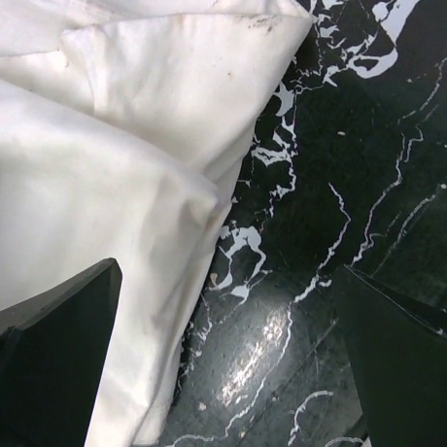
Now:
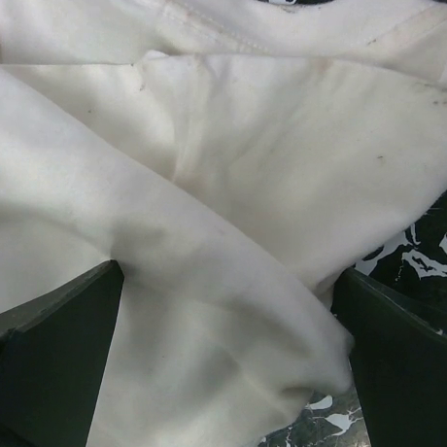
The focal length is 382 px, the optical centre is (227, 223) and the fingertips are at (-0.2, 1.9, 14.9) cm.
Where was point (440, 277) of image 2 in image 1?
[279, 161]
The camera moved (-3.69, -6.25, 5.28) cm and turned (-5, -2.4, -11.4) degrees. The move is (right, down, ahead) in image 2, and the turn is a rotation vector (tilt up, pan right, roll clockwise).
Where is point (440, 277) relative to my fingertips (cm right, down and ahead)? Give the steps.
Match in image 1: (279, 161)
Lens distortion: small
Without the rotation = (279, 161) rotated by (5, 2.4, 11.4) degrees = (311, 139)
Disparity in y = 139 − 277 = -138 px
Pixels from centre = 139 − 223 = -84 px
Depth = (focal length × move down − pixels from centre × move ahead) / disparity = (382 × (-6.25) − (-84) × 5.28) / (-138) = (-2387.5 − (-443.52)) / (-138) = -1943.98 / (-138) = 14.1 cm
Right of the camera = (x − centre x) × depth / focal length = (440 − 227) × 14.1 / 382 = 7.9 cm
Down from the camera = (y − centre y) × depth / focal length = (277 − 223) × 14.1 / 382 = 2.0 cm
From the fingertips = (right, down, depth) − fingertips = (7.9, 2.0, 14.1) − (-0.2, 1.9, 14.9) = (8.1, 0.1, -0.8) cm
Would closing now pinch that exact spot? no
